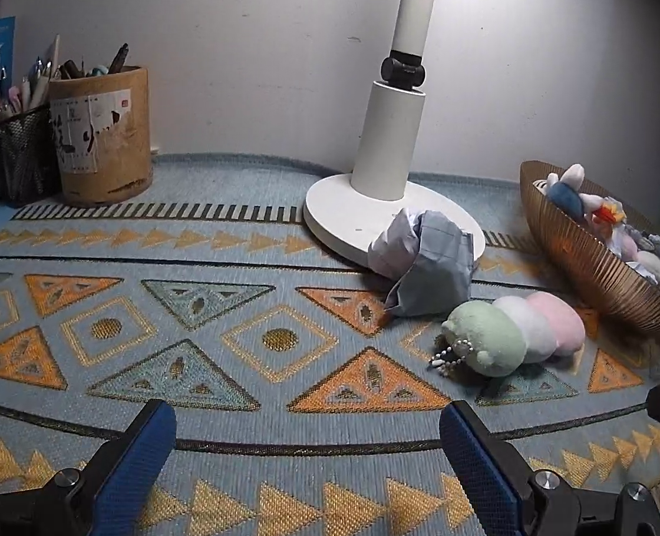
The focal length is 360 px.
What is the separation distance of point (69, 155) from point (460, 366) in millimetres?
342

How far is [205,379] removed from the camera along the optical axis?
0.162 metres

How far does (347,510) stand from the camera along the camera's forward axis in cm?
12.1

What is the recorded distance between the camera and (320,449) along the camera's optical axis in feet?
0.467

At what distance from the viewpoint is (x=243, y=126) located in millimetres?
345

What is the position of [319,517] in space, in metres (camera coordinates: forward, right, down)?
(0.117, -0.003, 0.097)

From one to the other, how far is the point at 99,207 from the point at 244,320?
0.649 ft

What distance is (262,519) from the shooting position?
0.368 ft

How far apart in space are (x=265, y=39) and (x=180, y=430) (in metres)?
0.332

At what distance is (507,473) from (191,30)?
0.391 m

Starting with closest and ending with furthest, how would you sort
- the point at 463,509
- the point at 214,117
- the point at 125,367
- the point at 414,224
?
the point at 463,509
the point at 125,367
the point at 414,224
the point at 214,117

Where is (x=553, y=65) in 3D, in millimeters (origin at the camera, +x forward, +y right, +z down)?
(313, 260, -241)

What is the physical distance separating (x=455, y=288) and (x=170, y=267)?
182 mm

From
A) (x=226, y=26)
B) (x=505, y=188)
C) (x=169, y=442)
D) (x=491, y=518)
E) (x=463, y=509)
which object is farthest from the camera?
(x=505, y=188)

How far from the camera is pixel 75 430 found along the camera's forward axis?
0.121m

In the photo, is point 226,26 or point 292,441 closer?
point 292,441

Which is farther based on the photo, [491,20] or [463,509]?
[491,20]

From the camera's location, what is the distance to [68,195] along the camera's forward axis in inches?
10.54

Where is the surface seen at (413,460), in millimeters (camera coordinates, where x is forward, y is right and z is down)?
(143, 39, 85)

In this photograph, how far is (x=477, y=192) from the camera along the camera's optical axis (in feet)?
1.310

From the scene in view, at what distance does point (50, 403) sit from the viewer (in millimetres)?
128

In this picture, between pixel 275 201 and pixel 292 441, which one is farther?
pixel 275 201

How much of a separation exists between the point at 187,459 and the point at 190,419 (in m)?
0.020
